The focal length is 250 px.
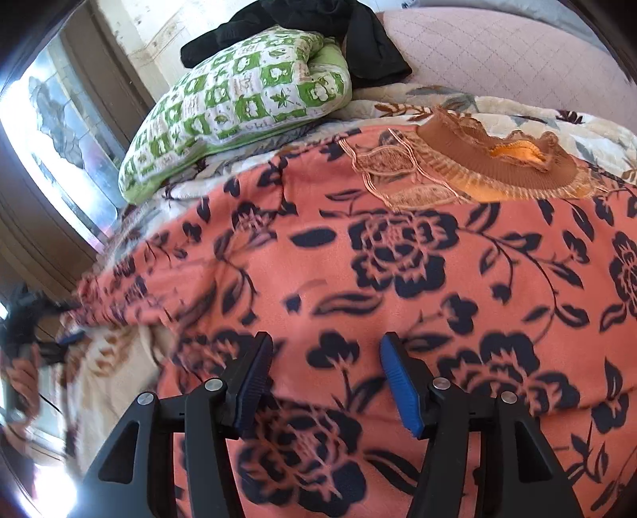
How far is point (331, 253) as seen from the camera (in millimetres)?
159

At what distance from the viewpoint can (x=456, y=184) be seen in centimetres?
16.5

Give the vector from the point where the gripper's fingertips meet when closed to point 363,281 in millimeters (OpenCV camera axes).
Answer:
(23, -30, 14)

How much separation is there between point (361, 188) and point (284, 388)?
15.8 centimetres

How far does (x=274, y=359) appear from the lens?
0.412 feet

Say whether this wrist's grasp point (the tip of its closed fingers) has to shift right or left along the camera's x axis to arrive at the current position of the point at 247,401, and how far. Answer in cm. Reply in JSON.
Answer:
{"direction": "left", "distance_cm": 2.7}

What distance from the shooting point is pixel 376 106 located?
0.979 ft

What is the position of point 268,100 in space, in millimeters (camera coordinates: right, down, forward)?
(-71, -230, 264)

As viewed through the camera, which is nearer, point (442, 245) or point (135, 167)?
point (442, 245)

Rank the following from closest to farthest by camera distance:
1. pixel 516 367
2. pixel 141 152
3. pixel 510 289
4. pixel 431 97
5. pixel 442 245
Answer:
pixel 516 367 < pixel 510 289 < pixel 442 245 < pixel 431 97 < pixel 141 152

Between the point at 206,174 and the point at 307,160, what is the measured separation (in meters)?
0.249

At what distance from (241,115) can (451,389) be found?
14.88 inches

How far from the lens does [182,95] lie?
0.274 m

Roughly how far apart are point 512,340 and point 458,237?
7.3cm

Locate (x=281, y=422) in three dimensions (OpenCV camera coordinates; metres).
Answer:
(-0.020, 0.077, 0.106)

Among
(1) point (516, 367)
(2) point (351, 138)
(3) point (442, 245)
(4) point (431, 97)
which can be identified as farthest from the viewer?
(4) point (431, 97)

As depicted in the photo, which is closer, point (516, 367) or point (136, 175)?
point (516, 367)

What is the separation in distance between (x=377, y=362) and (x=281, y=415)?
0.184 ft

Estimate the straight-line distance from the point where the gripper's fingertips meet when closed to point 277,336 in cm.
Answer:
2.7

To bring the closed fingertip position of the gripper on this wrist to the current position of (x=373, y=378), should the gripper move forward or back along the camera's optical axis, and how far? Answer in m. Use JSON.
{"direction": "back", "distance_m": 0.021}

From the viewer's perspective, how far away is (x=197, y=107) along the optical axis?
0.276m

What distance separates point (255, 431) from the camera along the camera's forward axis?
0.102 metres

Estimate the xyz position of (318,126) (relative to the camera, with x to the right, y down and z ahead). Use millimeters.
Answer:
(-5, -220, 326)

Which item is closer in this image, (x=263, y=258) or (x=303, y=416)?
(x=303, y=416)

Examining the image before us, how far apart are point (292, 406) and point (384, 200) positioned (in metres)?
0.154

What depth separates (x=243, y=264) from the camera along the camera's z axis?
0.171 meters

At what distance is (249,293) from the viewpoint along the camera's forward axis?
15.7 centimetres
